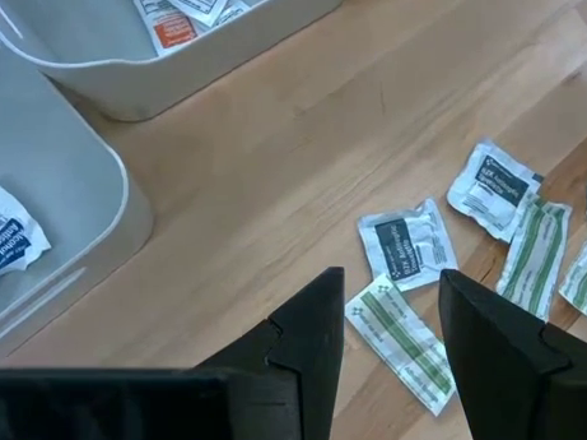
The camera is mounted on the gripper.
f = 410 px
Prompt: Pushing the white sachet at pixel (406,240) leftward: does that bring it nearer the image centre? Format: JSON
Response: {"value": "yes"}

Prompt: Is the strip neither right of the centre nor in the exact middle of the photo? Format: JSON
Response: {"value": "no"}

